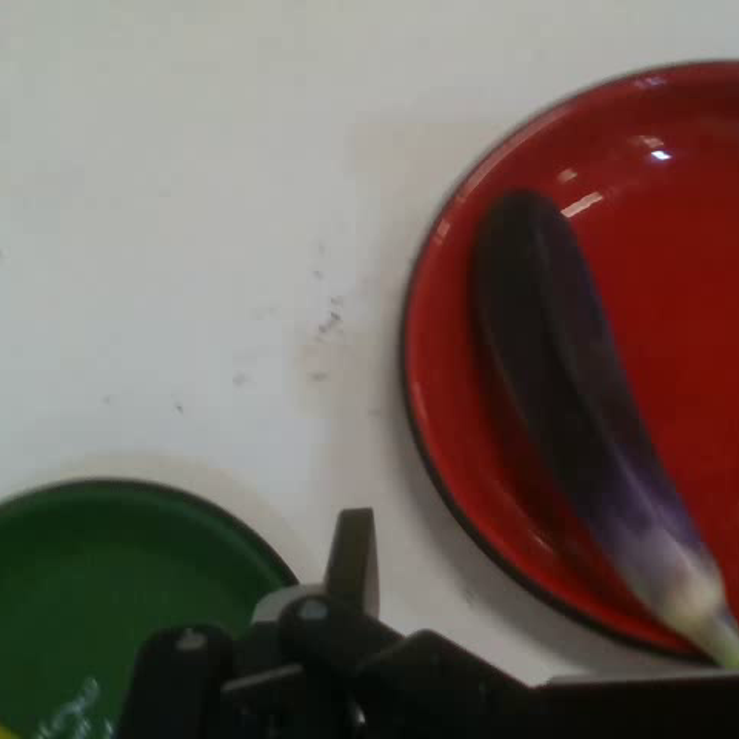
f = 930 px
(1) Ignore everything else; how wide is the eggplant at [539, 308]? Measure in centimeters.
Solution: About 3.6 cm.
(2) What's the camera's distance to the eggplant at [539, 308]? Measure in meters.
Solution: About 0.347 m.
